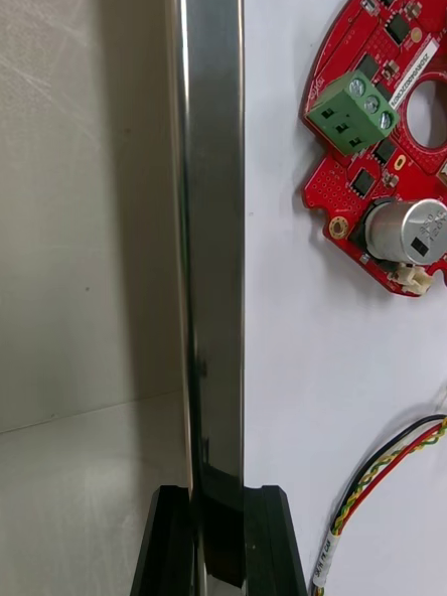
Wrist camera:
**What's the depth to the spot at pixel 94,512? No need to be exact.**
11 centimeters

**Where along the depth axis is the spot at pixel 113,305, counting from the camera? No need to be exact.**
10 centimeters

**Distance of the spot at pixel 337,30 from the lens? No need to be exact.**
10 centimeters

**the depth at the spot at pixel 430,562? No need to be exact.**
20 centimeters

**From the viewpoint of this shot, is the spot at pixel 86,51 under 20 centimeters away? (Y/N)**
Y

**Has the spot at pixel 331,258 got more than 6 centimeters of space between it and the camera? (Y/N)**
Y

